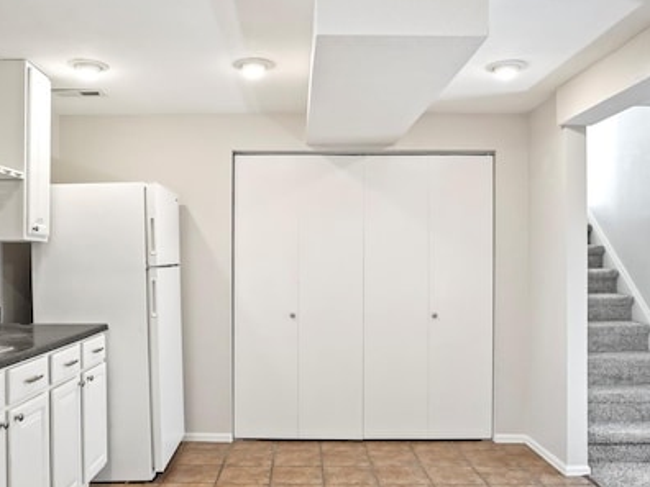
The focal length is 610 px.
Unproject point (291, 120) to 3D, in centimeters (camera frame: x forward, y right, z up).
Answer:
(444, -25, 89)

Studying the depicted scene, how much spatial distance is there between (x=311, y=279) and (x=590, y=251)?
2.83m

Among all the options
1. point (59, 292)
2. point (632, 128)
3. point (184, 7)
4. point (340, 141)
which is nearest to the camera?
point (184, 7)

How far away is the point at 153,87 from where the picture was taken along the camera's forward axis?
3.71 metres

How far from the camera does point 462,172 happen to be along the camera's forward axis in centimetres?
453

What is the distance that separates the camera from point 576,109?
365 cm

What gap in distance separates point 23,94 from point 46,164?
1.35ft

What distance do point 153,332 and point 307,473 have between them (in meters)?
1.29

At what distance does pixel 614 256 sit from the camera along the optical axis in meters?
5.56

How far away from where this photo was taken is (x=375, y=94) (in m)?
3.04

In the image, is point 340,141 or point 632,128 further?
point 632,128

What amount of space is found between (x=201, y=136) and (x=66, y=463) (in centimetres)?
246

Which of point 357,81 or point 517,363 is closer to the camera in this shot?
point 357,81

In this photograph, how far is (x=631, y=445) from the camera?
404 cm

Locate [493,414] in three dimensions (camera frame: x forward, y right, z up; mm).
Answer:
(4453, 1208, -1238)

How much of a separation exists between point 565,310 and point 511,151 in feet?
4.28

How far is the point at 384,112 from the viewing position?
3.40 metres

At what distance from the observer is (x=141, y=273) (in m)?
3.47

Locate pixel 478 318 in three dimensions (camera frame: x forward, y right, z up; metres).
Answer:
(4.49, 1.10, -0.55)

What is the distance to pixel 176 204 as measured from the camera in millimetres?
4149

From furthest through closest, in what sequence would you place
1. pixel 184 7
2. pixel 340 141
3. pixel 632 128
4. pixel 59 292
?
pixel 632 128 > pixel 340 141 > pixel 59 292 > pixel 184 7

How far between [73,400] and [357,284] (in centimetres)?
218
